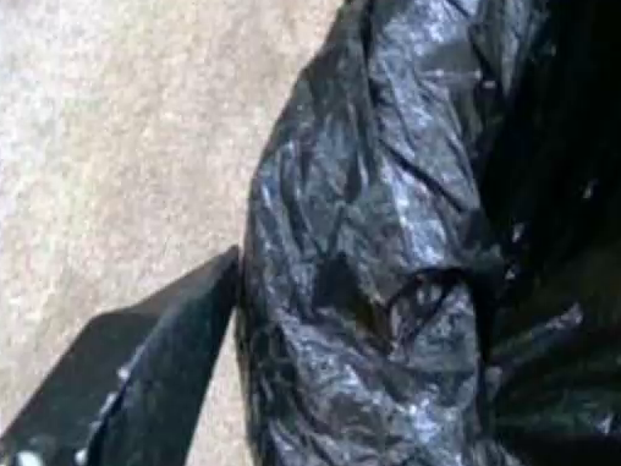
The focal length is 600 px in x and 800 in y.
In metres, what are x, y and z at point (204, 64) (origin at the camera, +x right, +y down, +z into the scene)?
(-0.071, -0.088, 0.440)

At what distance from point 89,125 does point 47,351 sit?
4.52 inches

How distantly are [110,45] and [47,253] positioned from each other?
117mm

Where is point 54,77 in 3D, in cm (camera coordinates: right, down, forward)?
(-16.6, -7.6, 43.3)

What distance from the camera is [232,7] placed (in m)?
0.46

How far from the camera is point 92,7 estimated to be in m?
0.45

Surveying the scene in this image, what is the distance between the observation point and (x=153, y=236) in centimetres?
40.3

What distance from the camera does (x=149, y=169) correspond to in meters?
0.42

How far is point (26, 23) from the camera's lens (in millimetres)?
445

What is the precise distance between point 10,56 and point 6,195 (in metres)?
0.07

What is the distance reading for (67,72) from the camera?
0.43 meters

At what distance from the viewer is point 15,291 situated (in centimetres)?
39.0

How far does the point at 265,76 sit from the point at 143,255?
0.411ft

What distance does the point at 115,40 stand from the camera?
0.44 meters

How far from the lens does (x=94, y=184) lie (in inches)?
16.23

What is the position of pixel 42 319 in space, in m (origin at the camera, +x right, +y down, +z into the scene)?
(-0.157, 0.040, 0.386)
